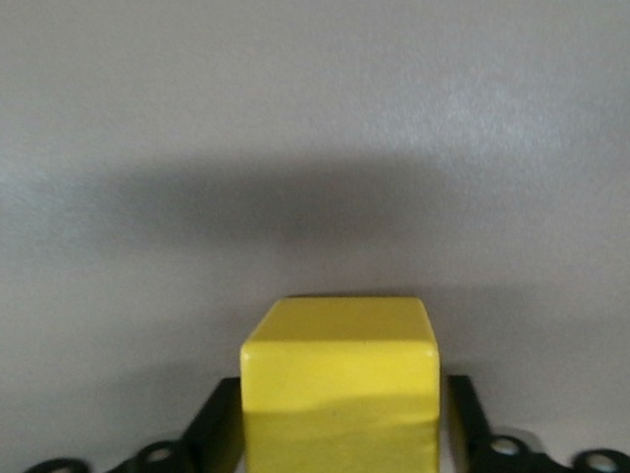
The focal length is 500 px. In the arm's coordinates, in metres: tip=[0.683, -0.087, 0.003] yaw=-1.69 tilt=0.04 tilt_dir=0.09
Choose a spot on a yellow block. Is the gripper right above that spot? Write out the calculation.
Yellow block: pixel (340, 409)
Where the gripper would land: (346, 397)
Gap right in the image: about 0.002 m
Gap up in the image: about 0.014 m (measured in the arm's xy plane; from this camera angle, the point appears below the landing spot)
Image right, in the arm's axes = (cos(yaw), sin(yaw)) = (cos(-1.69), sin(-1.69)) = (-0.119, -0.993)
Image up, in the arm's axes = (-sin(yaw), cos(yaw)) = (0.993, -0.119)
Move = gap right * image right + gap up * image up = 0.002 * (-0.119, -0.993) + 0.014 * (0.993, -0.119) = (0.014, -0.004) m
Target = tip + move = (0.683, -0.087) + (0.014, -0.004) = (0.697, -0.091) m
Distance to move = sqrt(0.014^2 + (-0.004)^2) = 0.015 m
Lined up (within 0.02 m)? 0.015 < 0.02, so yes
